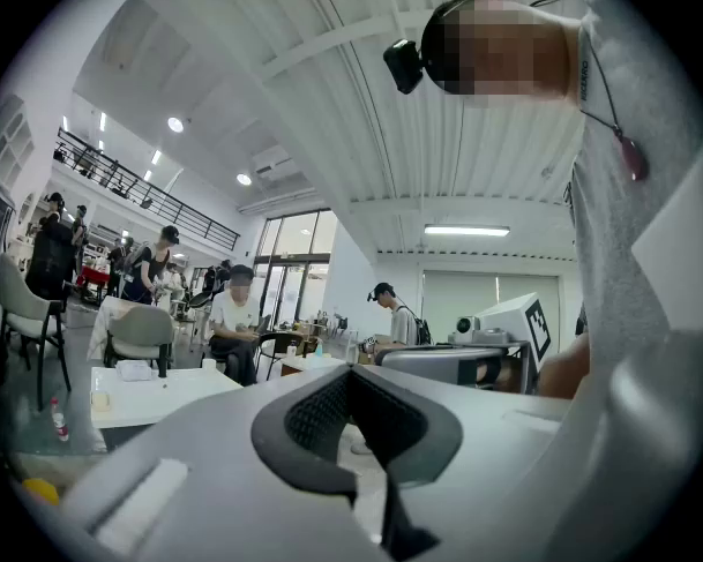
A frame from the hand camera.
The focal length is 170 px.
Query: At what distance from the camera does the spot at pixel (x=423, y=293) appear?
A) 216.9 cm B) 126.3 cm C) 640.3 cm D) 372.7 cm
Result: D
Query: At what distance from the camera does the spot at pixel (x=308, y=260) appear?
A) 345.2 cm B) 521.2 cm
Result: B
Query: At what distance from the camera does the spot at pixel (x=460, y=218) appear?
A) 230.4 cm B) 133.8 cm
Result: A
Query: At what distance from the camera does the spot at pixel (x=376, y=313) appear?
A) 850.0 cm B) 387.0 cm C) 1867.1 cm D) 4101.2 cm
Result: B
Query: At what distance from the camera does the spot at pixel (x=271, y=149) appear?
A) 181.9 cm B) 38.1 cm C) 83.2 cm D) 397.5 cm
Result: D
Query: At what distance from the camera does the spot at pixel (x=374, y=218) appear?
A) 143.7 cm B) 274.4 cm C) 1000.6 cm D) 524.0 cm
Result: B
